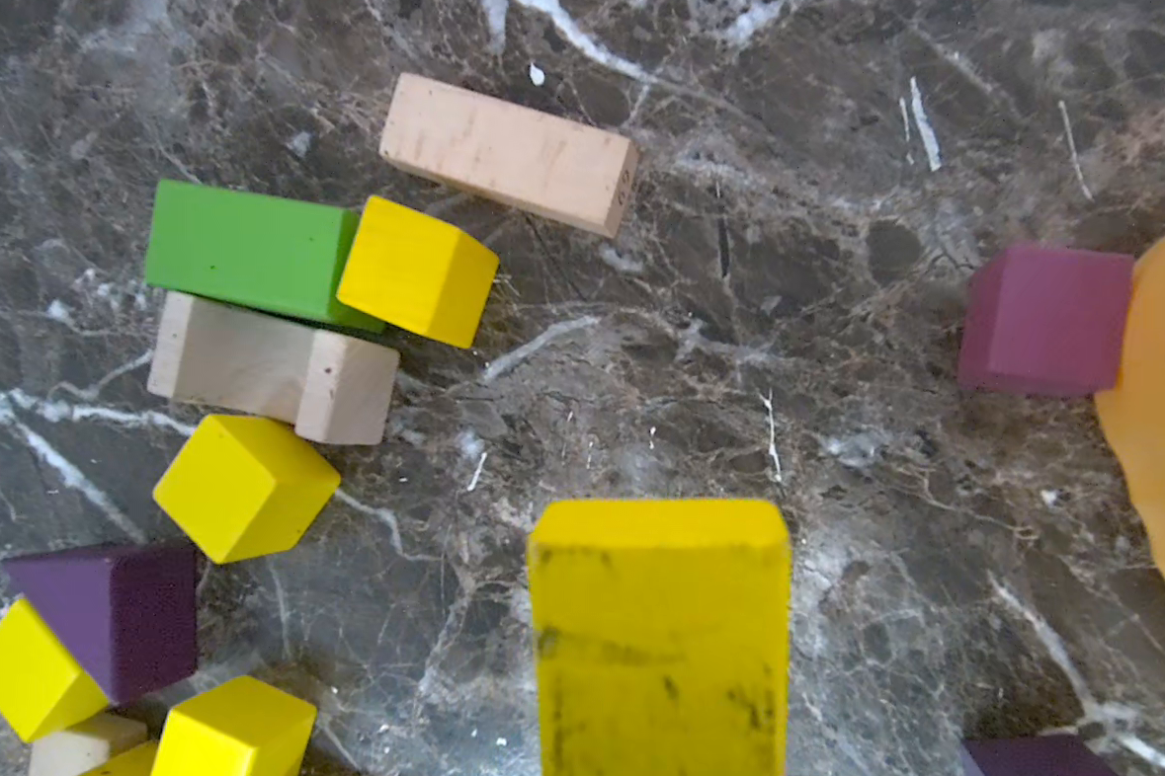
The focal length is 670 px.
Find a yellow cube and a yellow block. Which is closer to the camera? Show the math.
Yellow cube: at (420, 271), depth: about 18.4 cm
Yellow block: at (657, 581), depth: about 7.4 cm
Depths: 7.4 < 18.4
Closer to the camera: yellow block
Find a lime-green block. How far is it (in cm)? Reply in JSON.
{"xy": [235, 247], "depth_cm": 19.2}
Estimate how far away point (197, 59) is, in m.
0.23
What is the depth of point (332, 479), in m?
0.21
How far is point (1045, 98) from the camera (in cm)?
19.0
